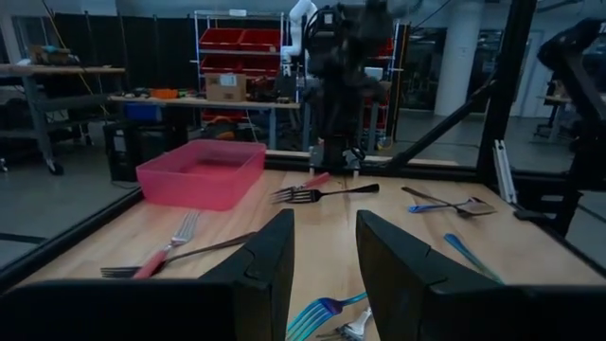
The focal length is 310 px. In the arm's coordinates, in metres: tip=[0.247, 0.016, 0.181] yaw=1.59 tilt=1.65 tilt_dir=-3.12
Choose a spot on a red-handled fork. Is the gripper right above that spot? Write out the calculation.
Red-handled fork: pixel (184, 235)
Spot straight below the gripper: below the image
Offset right in the image: about -0.187 m
Offset up in the image: about 0.323 m
Image right, in the arm's axes = (cos(yaw), sin(yaw)) = (cos(1.59), sin(1.59)) = (-0.019, 1.000)
Image up, in the arm's axes = (-sin(yaw), cos(yaw)) = (-1.000, -0.019)
Move = offset right * image right + offset up * image up = -0.187 * (-0.019, 1.000) + 0.323 * (-1.000, -0.019) = (-0.319, -0.193) m
New position = tip + move = (0.247, 0.016) + (-0.319, -0.193) = (-0.072, -0.177) m
Distance to move = sqrt((-0.319)^2 + (-0.193)^2) = 0.373 m
Lined up (within 0.02 m)? 0.373 >= 0.02, so no
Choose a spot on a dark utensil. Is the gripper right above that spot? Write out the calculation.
Dark utensil: pixel (118, 271)
Spot straight below the gripper: below the image
Offset right in the image: about -0.230 m
Offset up in the image: about 0.223 m
Image right, in the arm's axes = (cos(yaw), sin(yaw)) = (cos(1.59), sin(1.59)) = (-0.019, 1.000)
Image up, in the arm's axes = (-sin(yaw), cos(yaw)) = (-1.000, -0.019)
Move = offset right * image right + offset up * image up = -0.230 * (-0.019, 1.000) + 0.223 * (-1.000, -0.019) = (-0.219, -0.234) m
New position = tip + move = (0.247, 0.016) + (-0.219, -0.234) = (0.028, -0.218) m
Distance to move = sqrt((-0.219)^2 + (-0.234)^2) = 0.320 m
Lined up (within 0.02 m)? 0.320 >= 0.02, so no
